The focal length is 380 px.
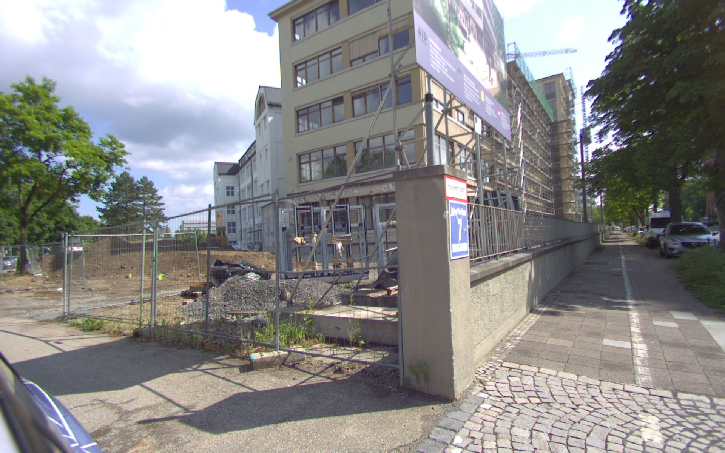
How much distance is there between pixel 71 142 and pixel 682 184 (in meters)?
33.1

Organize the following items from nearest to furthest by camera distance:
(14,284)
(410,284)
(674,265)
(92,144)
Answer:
(410,284)
(674,265)
(14,284)
(92,144)

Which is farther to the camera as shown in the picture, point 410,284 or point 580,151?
point 580,151

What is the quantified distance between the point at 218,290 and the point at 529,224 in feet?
25.1

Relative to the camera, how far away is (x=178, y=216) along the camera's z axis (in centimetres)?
624

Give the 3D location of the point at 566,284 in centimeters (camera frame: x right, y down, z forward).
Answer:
(536, 146, 961)

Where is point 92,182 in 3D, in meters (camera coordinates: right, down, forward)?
(-15.86, -2.46, 22.61)

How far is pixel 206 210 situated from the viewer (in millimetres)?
5710

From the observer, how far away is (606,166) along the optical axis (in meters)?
21.1

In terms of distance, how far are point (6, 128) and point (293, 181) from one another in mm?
18275

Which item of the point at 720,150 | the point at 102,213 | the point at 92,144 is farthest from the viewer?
the point at 102,213

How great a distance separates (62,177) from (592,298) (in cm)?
2704

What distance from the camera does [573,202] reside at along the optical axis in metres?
64.9

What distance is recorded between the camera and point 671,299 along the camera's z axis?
7.18m

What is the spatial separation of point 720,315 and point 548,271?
8.59 feet

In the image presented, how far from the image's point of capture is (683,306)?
6.57 m

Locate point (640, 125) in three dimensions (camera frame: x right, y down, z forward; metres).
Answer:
(10.55, -3.60, 14.03)

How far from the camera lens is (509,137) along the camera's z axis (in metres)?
8.23

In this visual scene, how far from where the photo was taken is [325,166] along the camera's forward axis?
35649mm

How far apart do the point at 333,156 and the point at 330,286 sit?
24.9 metres

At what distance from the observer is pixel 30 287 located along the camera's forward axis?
1789 centimetres

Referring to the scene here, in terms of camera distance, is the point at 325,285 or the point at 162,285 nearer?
the point at 325,285

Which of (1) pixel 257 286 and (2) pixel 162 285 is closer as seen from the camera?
(1) pixel 257 286
